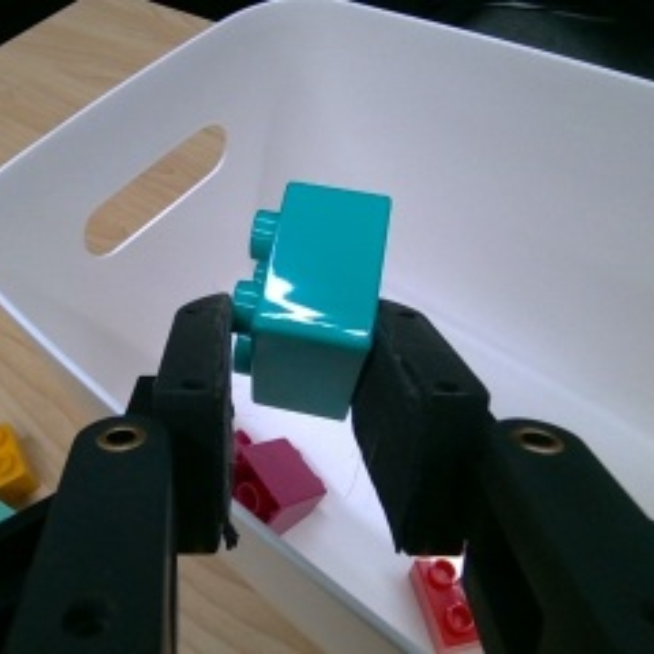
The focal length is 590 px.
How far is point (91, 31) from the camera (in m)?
0.558
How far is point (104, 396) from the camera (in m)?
0.133
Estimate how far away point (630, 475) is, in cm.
25.1
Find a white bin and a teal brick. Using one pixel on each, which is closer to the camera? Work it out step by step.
White bin: at (513, 164), depth ≈ 23.2 cm
Teal brick: at (317, 295), depth ≈ 9.6 cm
Compare the depths: 9.6 < 23.2
Closer: teal brick
